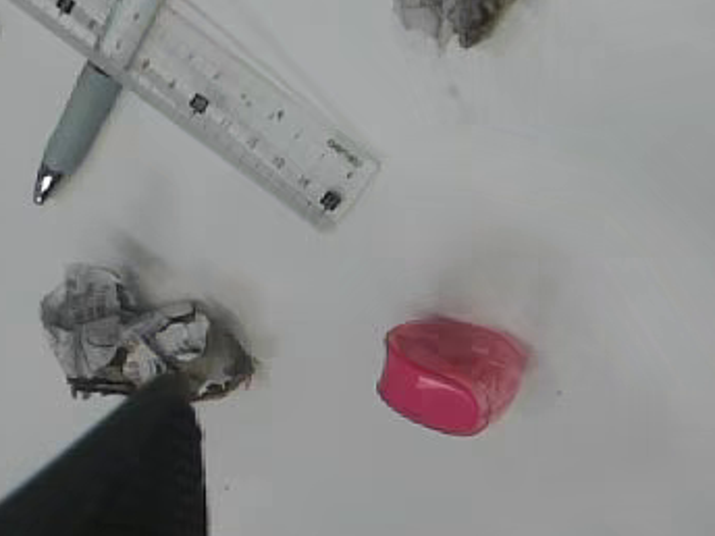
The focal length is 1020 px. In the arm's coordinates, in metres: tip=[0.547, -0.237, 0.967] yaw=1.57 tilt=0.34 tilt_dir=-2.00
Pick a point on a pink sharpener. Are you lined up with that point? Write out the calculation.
Pink sharpener: at (452, 379)
Going straight down, the gripper lands at: (650, 104)
Gap right in the picture ≈ -0.046 m
Gap up in the picture ≈ -0.072 m
Picture right, in the arm's axes = (cos(yaw), sin(yaw)) = (cos(1.57), sin(1.57)) = (0.001, 1.000)
Picture up, in the arm's axes = (-sin(yaw), cos(yaw)) = (-1.000, 0.001)
Move = gap right · picture right + gap up · picture up = -0.046 · (0.001, 1.000) + (-0.072) · (-1.000, 0.001) = (0.072, -0.046) m
Target = tip + move = (0.547, -0.237) + (0.072, -0.046) = (0.619, -0.283) m
Distance to move = √(0.072² + (-0.046)²) = 0.085 m
Lined up (within 0.02 m)? 0.085 ≥ 0.02, so no
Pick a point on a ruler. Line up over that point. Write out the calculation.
Ruler: at (206, 88)
Going straight down, the gripper lands at: (650, 104)
Gap right in the picture ≈ -0.134 m
Gap up in the picture ≈ -0.001 m
Picture right, in the arm's axes = (cos(yaw), sin(yaw)) = (cos(1.57), sin(1.57)) = (0.001, 1.000)
Picture up, in the arm's axes = (-sin(yaw), cos(yaw)) = (-1.000, 0.001)
Move = gap right · picture right + gap up · picture up = -0.134 · (0.001, 1.000) + (-0.001) · (-1.000, 0.001) = (0.001, -0.134) m
Target = tip + move = (0.547, -0.237) + (0.001, -0.134) = (0.548, -0.371) m
Distance to move = √(0.001² + (-0.134)²) = 0.134 m
Lined up already (within 0.02 m)? 0.134 ≥ 0.02, so no
